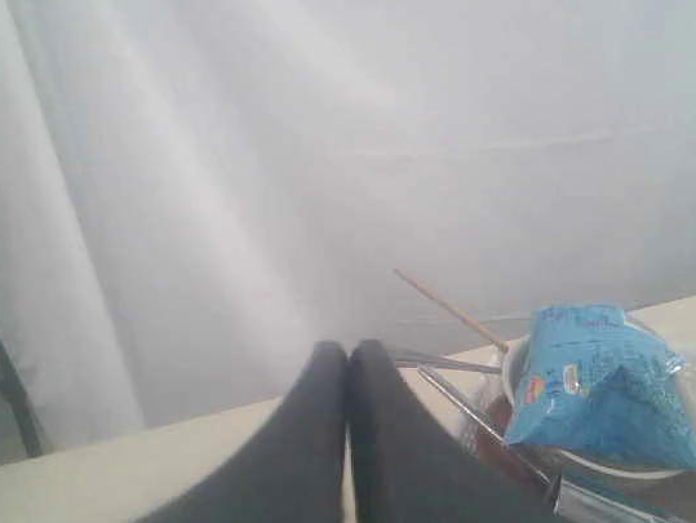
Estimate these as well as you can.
Question: Which one is closer to the lens, the spot at x=353, y=74 or the spot at x=34, y=477, in this image?
Answer: the spot at x=34, y=477

Question: So how far away from us is the spot at x=280, y=200 in this picture, in meters?
Answer: 0.899 m

Question: How far does the camera sit from the spot at x=397, y=389, in meters?
Answer: 0.097 m

Question: Estimate the camera's range to the spot at x=460, y=111. (in meters)
Answer: 0.892 m

Question: The spot at x=460, y=111 and the spot at x=34, y=477: distance, in meters?
Answer: 0.678 m

Question: Is the spot at x=83, y=122 further away from the camera than the spot at x=65, y=465? Yes or no?
Answer: yes

Question: Compute the norm of the vector from the spot at x=280, y=200 to the spot at x=65, y=465. (in meters)
Answer: 0.422 m

Question: need distance the spot at x=397, y=389 to the spot at x=353, y=74
(in meters)
Answer: 0.807 m

